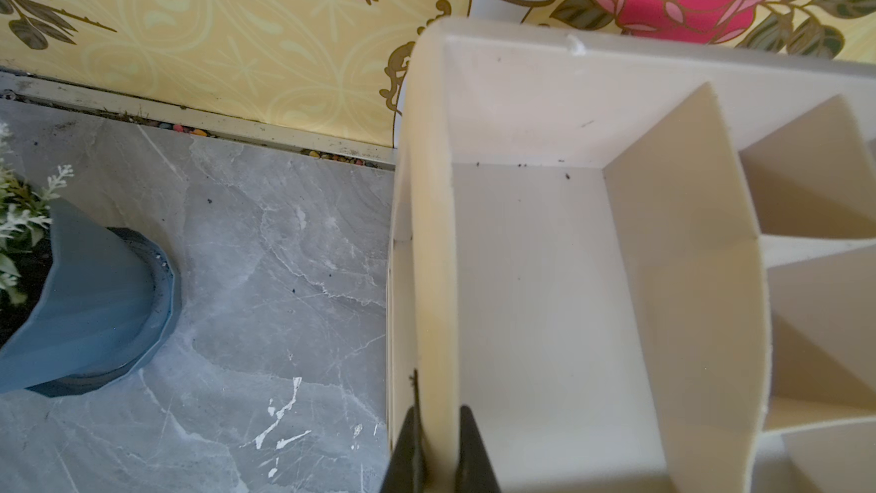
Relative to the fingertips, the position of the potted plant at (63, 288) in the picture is higher.
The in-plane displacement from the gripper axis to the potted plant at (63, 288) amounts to 22.0 cm left and 2.7 cm down.
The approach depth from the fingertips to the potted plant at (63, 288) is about 10.2 cm.
